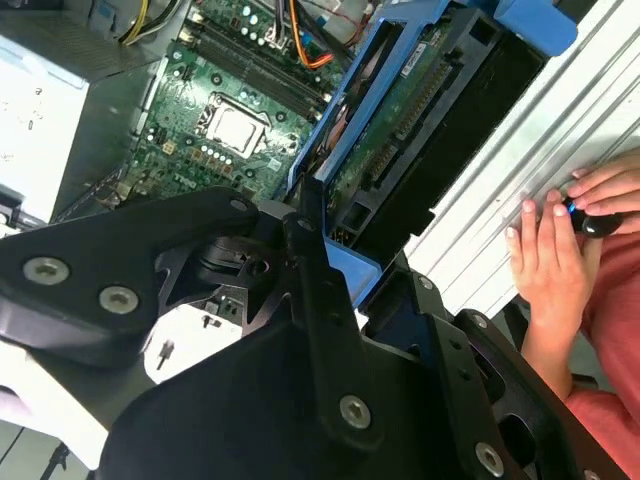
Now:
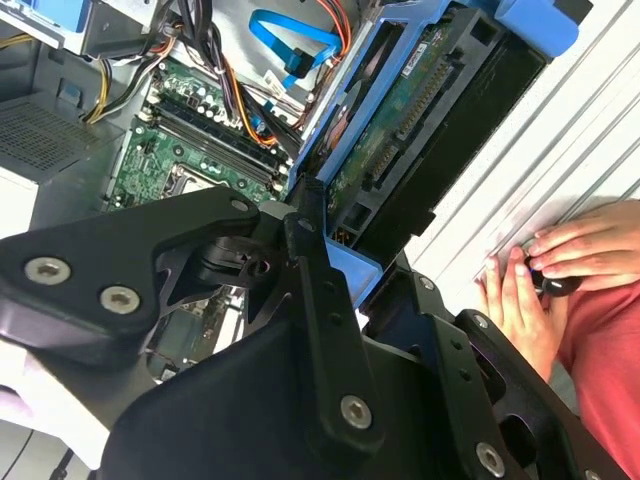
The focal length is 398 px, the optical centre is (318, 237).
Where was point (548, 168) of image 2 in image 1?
[591, 105]
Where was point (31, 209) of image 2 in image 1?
[78, 117]
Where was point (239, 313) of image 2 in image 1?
hidden
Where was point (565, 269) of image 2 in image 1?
[611, 205]
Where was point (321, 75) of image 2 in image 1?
out of view
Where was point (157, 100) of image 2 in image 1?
[199, 18]
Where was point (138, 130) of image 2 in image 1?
[176, 55]
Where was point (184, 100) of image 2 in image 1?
[226, 22]
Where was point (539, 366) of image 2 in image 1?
[573, 313]
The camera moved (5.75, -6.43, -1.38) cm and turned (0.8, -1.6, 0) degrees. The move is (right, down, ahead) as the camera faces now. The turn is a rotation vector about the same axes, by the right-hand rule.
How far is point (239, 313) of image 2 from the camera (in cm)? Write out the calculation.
In image 1: hidden, so can't triangulate
Depth by eye ≈ 53.0 cm
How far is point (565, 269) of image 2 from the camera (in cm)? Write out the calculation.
In image 1: (611, 205)
Lens distortion: small
Without the rotation = (611, 205) rotated by (-0.8, 1.6, 0) degrees = (628, 210)
Disparity in x = 628 - 565 = 63 px
Pixels from centre = 628 - 318 = 310 px
Depth = (focal length × move right - pixels from centre × move ahead) / disparity = (398 × 5.75 - 310 × (-1.38)) / 63 = (2288.5 - (-427.8)) / 63 = 2716.3 / 63 = 43.1 cm
